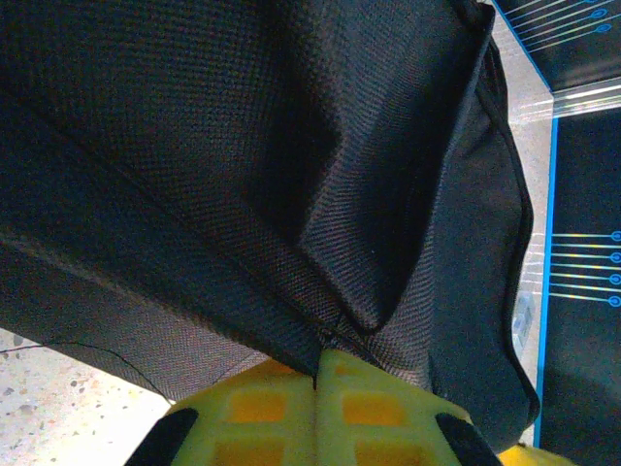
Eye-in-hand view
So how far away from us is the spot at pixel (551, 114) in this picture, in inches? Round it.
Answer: Approximately 26 inches.
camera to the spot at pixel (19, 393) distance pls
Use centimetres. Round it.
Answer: Around 15 centimetres.
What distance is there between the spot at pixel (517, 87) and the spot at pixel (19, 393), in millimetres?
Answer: Roughly 630 millimetres.
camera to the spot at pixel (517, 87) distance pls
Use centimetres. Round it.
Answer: I'd say 54 centimetres.
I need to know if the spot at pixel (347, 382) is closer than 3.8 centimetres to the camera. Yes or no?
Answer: no
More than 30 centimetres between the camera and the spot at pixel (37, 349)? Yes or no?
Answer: no
